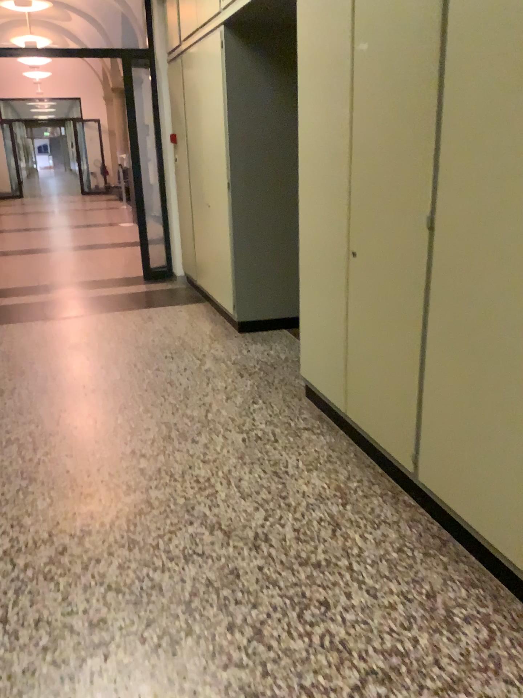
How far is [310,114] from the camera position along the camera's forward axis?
2.77 m

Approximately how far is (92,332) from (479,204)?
3.56 meters

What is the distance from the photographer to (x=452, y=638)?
1.75 metres

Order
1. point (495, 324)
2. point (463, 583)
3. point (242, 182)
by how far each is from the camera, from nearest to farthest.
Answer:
point (495, 324), point (463, 583), point (242, 182)

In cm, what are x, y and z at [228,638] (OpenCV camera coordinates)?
(-10, 91, 180)

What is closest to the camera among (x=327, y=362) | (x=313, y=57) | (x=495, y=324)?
(x=495, y=324)

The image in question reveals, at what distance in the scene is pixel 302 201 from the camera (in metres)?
2.97

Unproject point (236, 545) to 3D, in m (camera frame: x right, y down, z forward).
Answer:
(-0.09, 0.77, 2.21)

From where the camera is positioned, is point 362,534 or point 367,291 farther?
point 367,291

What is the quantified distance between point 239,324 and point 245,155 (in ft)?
4.18

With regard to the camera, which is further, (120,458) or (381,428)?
(120,458)

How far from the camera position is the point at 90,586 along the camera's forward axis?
2.02 meters

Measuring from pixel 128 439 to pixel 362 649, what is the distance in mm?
1691

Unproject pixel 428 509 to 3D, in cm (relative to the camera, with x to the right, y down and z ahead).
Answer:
(66, 67, 231)

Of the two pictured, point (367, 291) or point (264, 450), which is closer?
point (367, 291)

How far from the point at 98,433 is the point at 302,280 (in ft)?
4.46

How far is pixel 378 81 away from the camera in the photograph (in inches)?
86.1

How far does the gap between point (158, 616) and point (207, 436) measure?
1.22 meters

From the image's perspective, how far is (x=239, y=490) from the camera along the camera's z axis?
2.55 metres

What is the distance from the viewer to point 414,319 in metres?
2.18

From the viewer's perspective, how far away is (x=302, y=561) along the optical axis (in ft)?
6.93

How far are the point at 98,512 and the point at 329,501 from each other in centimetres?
97

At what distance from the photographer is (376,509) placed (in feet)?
7.81
